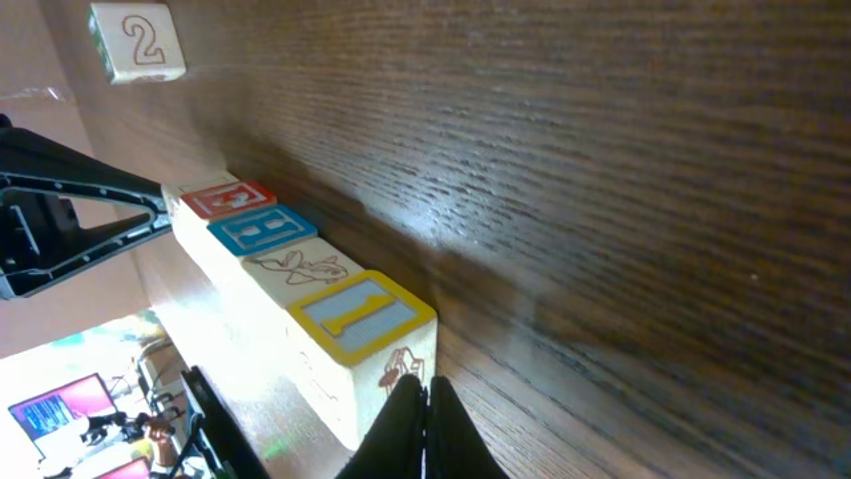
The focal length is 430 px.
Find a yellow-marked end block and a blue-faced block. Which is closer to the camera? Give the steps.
Yellow-marked end block: pixel (364, 312), depth ≈ 11.4 cm
Blue-faced block: pixel (267, 228), depth ≈ 15.2 cm
Depths: 11.4 < 15.2
Closer: yellow-marked end block
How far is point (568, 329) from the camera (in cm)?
8.4
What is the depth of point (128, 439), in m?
1.97
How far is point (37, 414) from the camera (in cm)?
183.7
